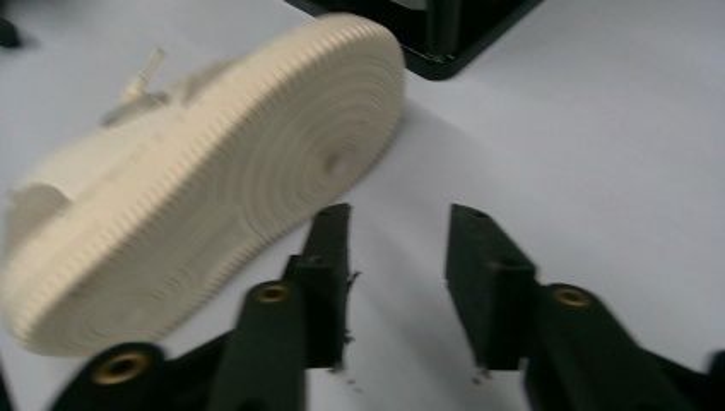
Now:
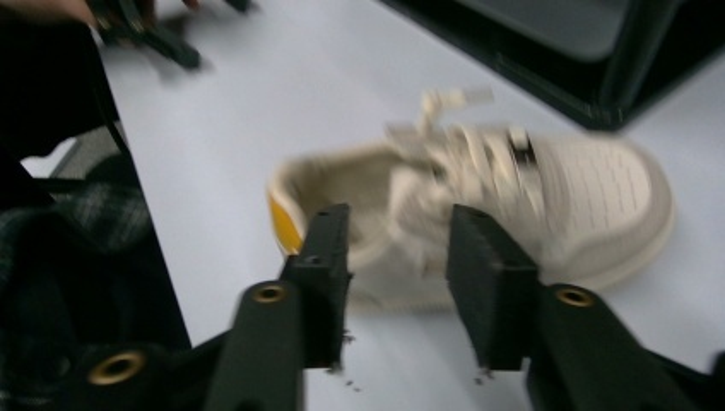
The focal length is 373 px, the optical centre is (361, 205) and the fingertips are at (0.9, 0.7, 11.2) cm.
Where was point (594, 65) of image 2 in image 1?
[422, 16]
